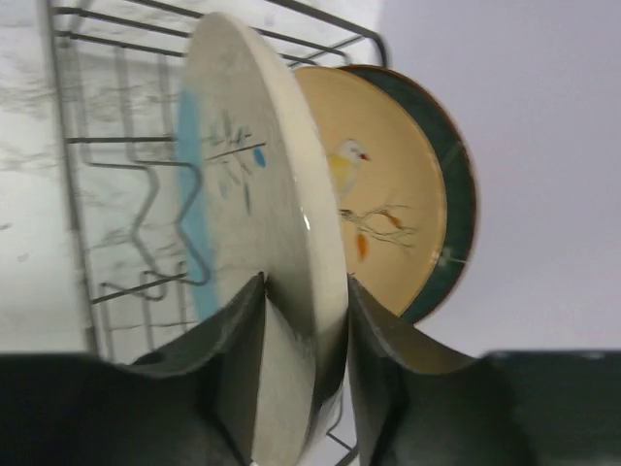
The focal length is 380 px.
[request] How far must the fingertips go to be at the tan plate seen at column 386, row 175? I need it in centimeters.
[reply] 10.7 cm.
[request] How far ahead of the fingertips is the dish rack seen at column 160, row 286, measured along the gripper's pointing direction? I need it in centimeters.
[reply] 9.5 cm.
[request] Left or right of the claw is the dish rack?
[reply] Left.
